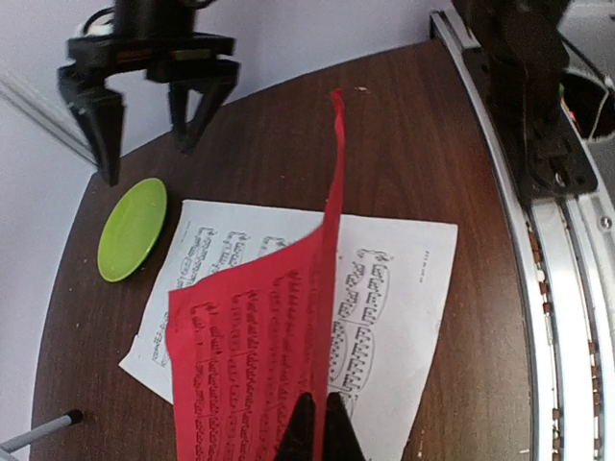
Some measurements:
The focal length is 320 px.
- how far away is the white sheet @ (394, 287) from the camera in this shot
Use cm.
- 22.7 cm
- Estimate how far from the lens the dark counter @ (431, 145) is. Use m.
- 0.264 m
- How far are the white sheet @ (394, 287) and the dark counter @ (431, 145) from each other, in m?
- 0.131 m
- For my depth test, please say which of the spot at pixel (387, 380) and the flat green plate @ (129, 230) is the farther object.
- the flat green plate @ (129, 230)
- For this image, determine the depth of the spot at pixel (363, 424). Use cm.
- 19.3 cm
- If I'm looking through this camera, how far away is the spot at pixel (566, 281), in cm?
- 17.4 cm
